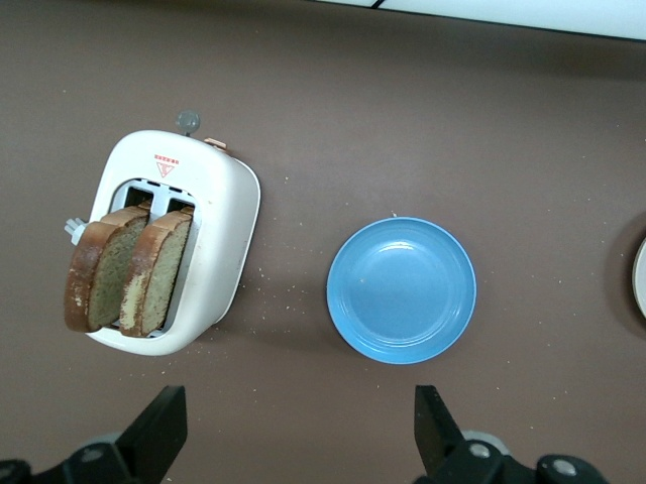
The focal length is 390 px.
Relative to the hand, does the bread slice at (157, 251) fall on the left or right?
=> Left.
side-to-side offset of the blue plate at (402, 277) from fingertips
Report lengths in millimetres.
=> Right: 113 millimetres.
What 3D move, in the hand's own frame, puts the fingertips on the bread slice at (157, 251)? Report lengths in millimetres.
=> Left: 122 millimetres / up: 46 millimetres / forward: 146 millimetres.
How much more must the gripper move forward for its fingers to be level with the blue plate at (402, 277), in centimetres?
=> 36.9 centimetres.
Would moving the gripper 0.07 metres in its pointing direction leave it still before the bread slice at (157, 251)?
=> Yes.
